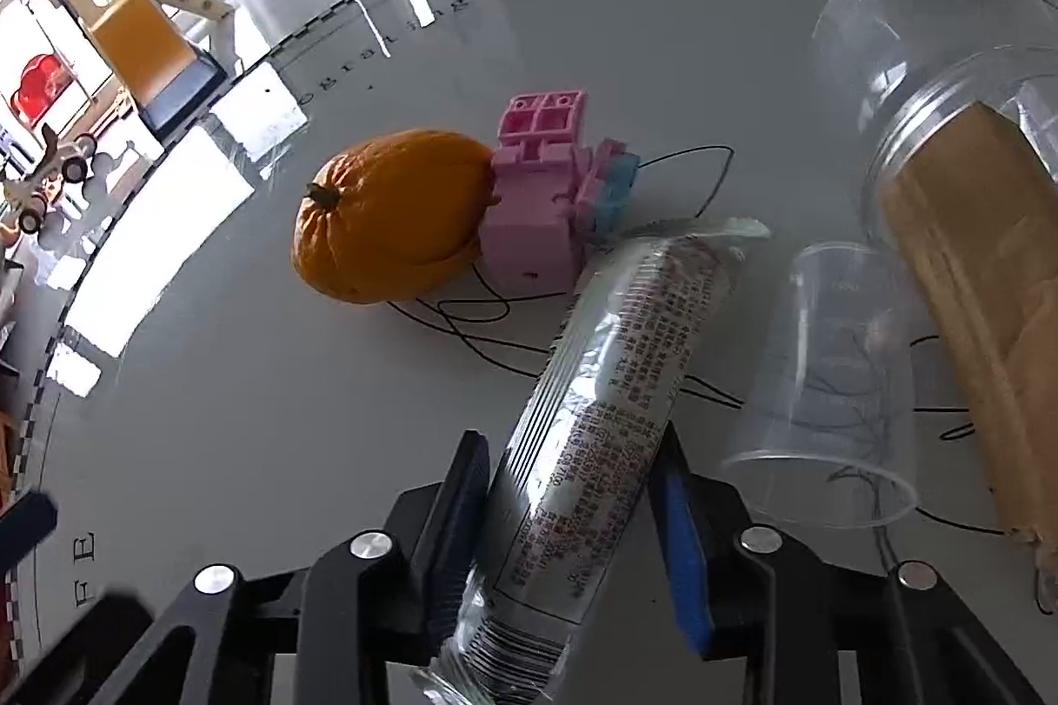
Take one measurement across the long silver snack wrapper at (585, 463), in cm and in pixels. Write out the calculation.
Actual size ~ 2.8 cm
Endpoints: (513, 432), (641, 488)
Size in the image = sqrt((641 - 513)**2 + (488 - 432)**2) = 140 px
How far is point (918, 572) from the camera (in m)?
0.062
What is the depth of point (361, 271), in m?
0.142
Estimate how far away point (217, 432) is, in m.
0.163
